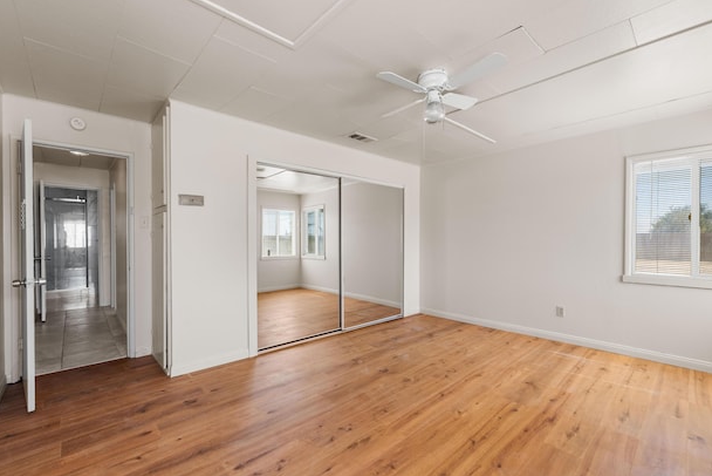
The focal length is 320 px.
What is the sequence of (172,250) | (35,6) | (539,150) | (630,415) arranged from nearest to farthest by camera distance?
1. (35,6)
2. (630,415)
3. (172,250)
4. (539,150)

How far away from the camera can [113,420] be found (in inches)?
88.8

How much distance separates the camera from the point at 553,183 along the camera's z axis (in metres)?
4.17

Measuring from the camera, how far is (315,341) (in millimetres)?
4051

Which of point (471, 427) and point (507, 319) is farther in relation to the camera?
point (507, 319)

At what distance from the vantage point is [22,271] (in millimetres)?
2662

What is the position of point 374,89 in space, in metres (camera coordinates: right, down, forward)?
(0.15, -1.27, 2.75)

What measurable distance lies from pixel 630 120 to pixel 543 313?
243 cm

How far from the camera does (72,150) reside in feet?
10.3

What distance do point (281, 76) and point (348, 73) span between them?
0.54 metres

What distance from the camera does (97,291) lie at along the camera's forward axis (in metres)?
6.13

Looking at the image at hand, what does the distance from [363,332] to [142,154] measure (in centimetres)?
345

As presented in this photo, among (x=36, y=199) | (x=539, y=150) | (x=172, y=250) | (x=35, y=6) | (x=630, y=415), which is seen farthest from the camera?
(x=36, y=199)

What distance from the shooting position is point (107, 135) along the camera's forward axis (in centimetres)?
326

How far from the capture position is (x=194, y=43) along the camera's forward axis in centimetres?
211

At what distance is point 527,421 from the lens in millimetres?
2300

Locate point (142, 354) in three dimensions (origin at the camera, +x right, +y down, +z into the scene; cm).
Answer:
(-234, 128, 347)

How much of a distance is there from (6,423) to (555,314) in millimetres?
5376

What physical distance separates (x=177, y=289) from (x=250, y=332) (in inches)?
35.2

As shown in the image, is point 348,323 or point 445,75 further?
point 348,323

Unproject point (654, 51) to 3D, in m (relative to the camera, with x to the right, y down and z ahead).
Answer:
(2.03, -1.27, 2.22)

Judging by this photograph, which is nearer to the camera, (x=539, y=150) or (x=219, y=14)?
(x=219, y=14)

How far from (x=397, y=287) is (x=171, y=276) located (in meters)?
3.84
